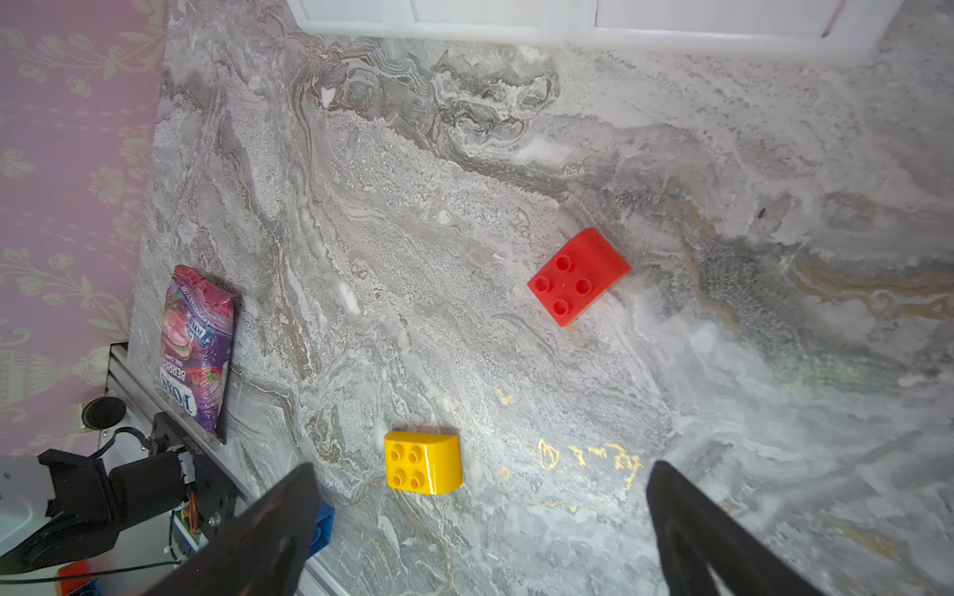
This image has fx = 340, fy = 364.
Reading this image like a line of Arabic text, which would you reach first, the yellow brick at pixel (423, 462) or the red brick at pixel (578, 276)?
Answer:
The red brick.
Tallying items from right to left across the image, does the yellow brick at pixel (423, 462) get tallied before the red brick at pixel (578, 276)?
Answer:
No.
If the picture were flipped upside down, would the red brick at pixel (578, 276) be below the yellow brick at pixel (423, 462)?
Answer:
Yes.
